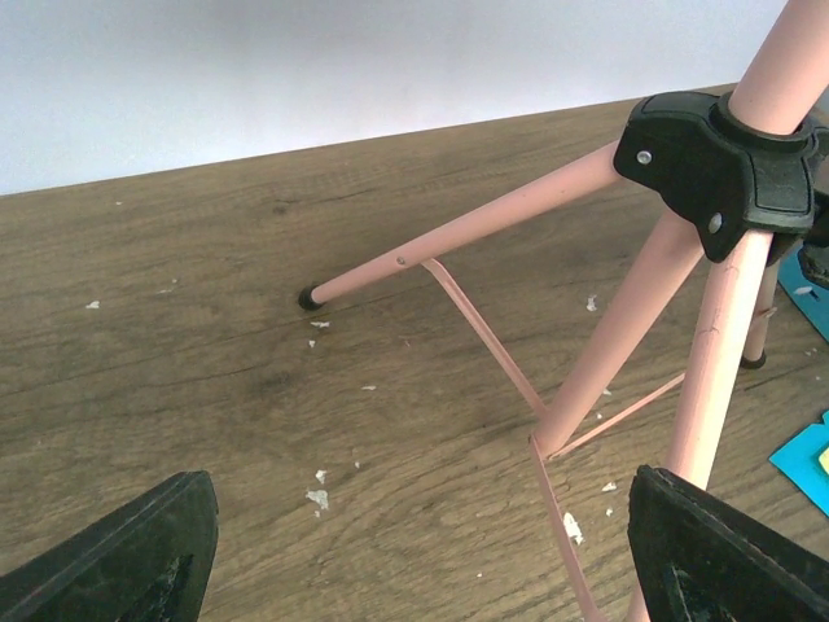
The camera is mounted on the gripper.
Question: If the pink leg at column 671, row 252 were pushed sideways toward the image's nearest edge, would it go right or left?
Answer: right

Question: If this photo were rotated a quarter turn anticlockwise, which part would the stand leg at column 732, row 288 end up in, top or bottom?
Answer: top

